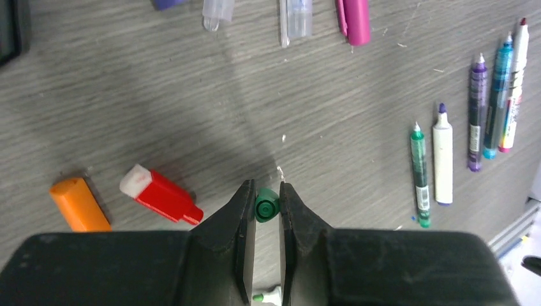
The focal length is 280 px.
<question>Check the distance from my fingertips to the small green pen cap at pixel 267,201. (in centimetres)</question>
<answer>2.3</answer>
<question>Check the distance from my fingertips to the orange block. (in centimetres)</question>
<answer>8.7</answer>
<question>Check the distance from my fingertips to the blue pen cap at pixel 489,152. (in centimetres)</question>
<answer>25.1</answer>
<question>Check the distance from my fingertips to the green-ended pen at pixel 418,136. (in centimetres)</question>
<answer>12.8</answer>
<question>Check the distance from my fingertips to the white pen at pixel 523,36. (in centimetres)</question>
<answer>24.4</answer>
